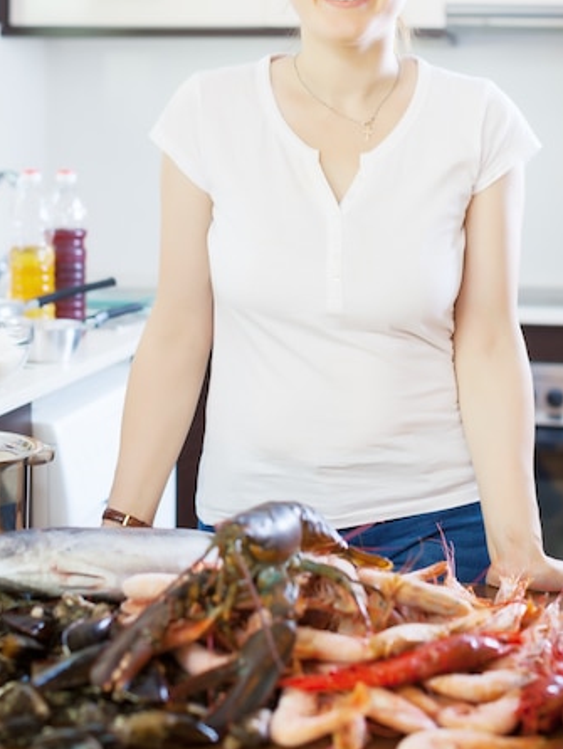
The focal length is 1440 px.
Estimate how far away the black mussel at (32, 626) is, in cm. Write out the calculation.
Edges: (3, 612), (56, 633)
Actual size: about 4.3 cm
Apparent size = sqrt((56 - 3)^2 + (633 - 612)^2) = 57 px
Distance = focal length * actual size / apparent size = 1440 * 4.3 / 57 = 108.6 cm
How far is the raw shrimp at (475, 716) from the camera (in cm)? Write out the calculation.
Edges: (437, 720), (520, 702)
Actual size: about 5.6 cm
Apparent size = sqrt((520 - 437)^2 + (720 - 702)^2) = 85 px
Distance = focal length * actual size / apparent size = 1440 * 5.6 / 85 = 94.9 cm
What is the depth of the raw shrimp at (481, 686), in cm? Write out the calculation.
Edges: (428, 690), (526, 678)
Actual size: about 6.8 cm
Apparent size = sqrt((526 - 428)^2 + (690 - 678)^2) = 99 px
Distance = focal length * actual size / apparent size = 1440 * 6.8 / 99 = 98.9 cm
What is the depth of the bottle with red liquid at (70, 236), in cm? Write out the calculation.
Edges: (68, 170), (68, 319)
Actual size: about 33.6 cm
Apparent size = 319 - 170 = 149 px
Distance = focal length * actual size / apparent size = 1440 * 33.6 / 149 = 324.7 cm
